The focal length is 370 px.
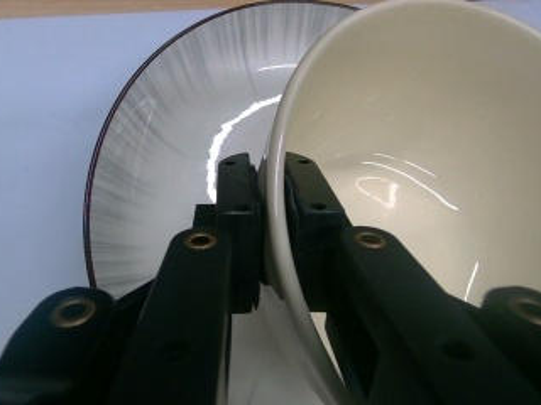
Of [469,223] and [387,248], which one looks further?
[469,223]

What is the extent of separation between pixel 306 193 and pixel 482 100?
0.265 feet

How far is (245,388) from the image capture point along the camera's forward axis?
12.0cm

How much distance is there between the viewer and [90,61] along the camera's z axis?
0.16 m

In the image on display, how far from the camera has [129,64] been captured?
161 mm

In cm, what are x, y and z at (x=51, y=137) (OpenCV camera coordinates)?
(-8.8, -2.6, 14.0)

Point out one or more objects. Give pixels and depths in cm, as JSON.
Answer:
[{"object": "plate", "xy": [169, 152], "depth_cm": 13.8}]

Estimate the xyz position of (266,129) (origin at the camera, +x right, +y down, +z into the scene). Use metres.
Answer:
(-0.002, -0.032, 0.160)

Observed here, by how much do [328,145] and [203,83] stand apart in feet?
0.18

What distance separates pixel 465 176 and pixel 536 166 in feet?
0.07

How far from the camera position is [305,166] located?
0.318 feet

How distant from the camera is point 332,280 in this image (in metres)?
0.08

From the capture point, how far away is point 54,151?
13.8cm

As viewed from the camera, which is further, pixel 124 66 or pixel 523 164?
pixel 124 66

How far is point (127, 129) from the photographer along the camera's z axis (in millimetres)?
120

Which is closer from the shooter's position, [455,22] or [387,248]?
[387,248]

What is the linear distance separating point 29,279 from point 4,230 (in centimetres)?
2.1

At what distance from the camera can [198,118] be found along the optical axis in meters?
0.15
